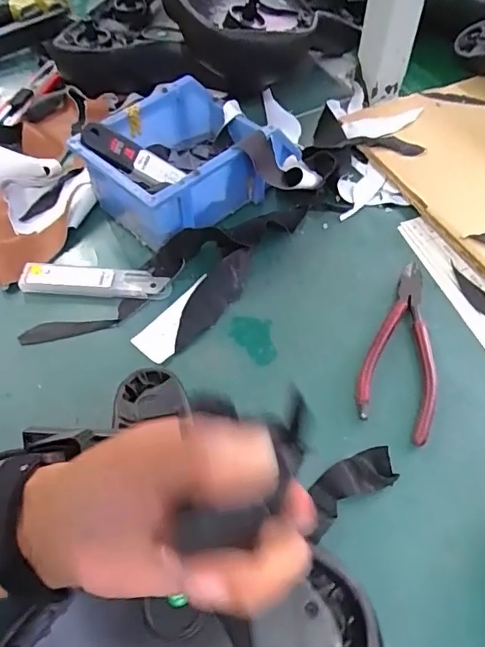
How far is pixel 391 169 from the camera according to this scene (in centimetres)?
51.1

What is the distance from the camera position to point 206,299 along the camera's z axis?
0.427m

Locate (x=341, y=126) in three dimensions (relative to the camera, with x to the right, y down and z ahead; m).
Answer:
(0.104, -0.206, 0.530)

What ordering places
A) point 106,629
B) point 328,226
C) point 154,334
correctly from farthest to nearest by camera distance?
point 328,226
point 154,334
point 106,629

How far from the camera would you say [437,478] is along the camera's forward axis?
34.2 centimetres

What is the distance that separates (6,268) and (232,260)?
19.8 centimetres

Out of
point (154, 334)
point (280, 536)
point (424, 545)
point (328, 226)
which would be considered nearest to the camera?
point (280, 536)

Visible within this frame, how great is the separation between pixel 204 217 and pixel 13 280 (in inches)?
6.88

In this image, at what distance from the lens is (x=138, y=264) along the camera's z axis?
45.2cm

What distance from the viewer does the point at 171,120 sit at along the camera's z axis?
0.486 m

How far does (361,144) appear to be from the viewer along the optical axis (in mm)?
520

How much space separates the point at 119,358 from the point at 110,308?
0.051 meters

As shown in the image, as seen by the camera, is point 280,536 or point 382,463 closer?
point 280,536

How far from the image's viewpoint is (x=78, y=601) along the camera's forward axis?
26.0 cm

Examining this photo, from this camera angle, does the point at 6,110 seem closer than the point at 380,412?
No

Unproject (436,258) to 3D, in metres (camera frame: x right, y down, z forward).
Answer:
(0.174, -0.058, 0.454)

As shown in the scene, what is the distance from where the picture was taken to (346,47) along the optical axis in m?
0.635

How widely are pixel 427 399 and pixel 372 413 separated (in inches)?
1.78

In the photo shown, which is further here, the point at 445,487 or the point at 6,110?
the point at 6,110

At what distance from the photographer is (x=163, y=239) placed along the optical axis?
17.10 inches

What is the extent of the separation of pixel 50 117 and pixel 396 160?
38.3 centimetres

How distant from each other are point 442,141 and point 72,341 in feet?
1.355

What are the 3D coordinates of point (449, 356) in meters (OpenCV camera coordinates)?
(0.162, 0.026, 0.399)
